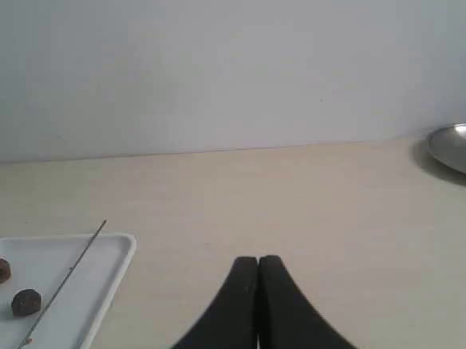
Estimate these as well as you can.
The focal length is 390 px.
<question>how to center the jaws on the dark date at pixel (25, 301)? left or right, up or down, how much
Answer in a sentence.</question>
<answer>That's 20.8 centimeters to the left and 16.1 centimeters down.</answer>
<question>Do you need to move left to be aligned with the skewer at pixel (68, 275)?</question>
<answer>Yes</answer>
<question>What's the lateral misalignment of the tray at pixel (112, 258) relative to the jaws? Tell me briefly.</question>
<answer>Probably 15.4 centimeters to the left.</answer>
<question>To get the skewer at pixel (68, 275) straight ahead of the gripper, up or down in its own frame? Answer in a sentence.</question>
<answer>To aim directly at the skewer at pixel (68, 275), the end effector must shift, in its own frame, down.</answer>
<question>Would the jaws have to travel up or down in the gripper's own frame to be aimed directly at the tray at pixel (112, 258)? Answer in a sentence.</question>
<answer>In gripper coordinates, the vertical direction toward the tray at pixel (112, 258) is down.</answer>
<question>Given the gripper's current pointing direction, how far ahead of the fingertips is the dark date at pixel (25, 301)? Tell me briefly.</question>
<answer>20.2 centimeters along the approach axis.</answer>
